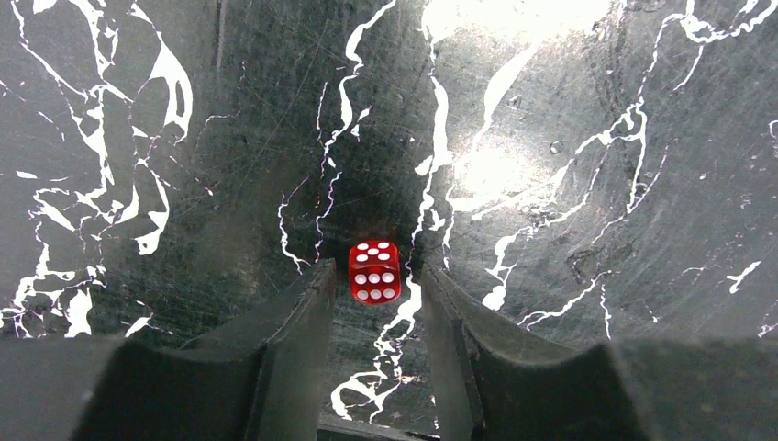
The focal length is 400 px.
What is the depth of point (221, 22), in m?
0.116
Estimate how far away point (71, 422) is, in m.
0.030
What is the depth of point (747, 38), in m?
0.120
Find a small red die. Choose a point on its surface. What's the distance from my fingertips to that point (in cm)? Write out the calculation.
Where the fingertips would meet: at (375, 271), depth ≈ 14.9 cm
Small red die: at (373, 256), depth ≈ 14.1 cm
Forward = object depth − fingertip depth = 14.1 − 14.9 = -0.8 cm
Right of the fingertips ≈ 0.0 cm
Down from the fingertips ≈ -0.6 cm
Distance = √(forward² + right² + down²) = √((-0.8)² + 0.0² + (-0.6)²) = 1.0 cm
